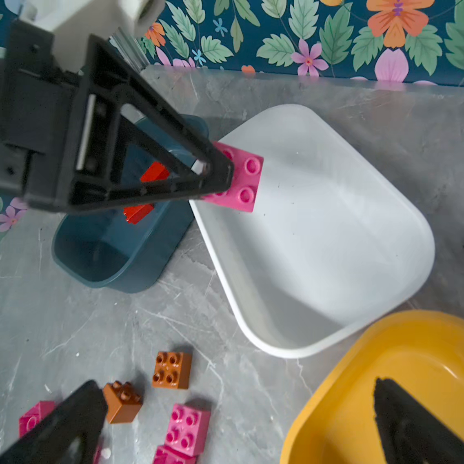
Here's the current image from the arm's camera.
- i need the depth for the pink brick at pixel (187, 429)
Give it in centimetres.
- 24.8 centimetres
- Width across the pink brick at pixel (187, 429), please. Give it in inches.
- 1.4 inches
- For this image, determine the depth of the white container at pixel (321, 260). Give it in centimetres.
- 28.8 centimetres
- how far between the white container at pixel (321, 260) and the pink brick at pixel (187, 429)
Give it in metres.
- 0.197 metres
